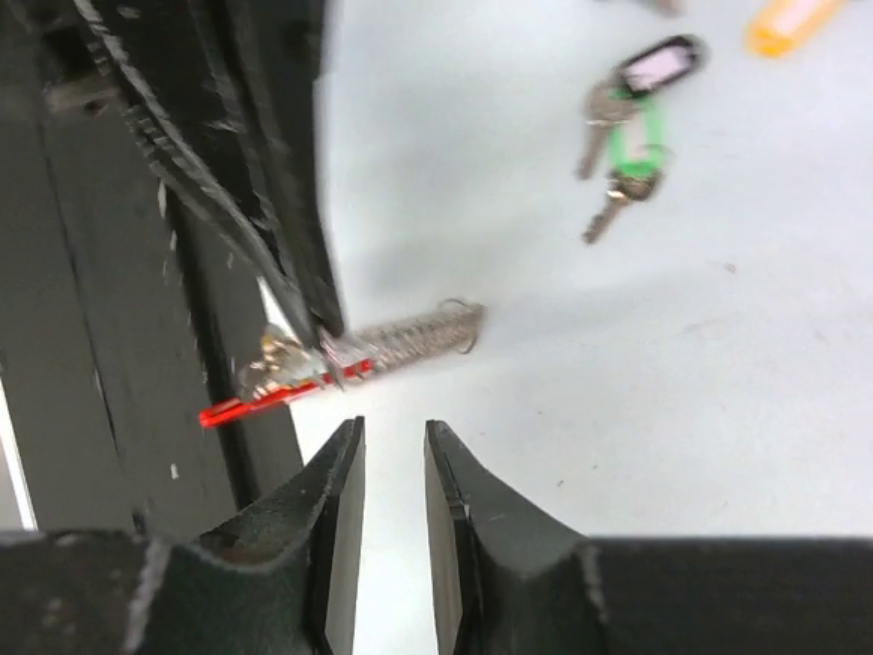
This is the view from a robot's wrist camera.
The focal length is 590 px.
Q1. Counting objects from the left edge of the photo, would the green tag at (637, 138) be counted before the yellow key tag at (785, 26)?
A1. yes

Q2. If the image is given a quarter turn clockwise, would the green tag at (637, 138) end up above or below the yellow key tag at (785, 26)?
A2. above

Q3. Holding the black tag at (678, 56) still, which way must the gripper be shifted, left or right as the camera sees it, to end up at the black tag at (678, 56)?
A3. right

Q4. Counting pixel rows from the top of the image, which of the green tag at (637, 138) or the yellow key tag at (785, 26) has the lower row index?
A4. the yellow key tag

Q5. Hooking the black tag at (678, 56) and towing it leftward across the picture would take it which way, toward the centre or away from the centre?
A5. toward the centre

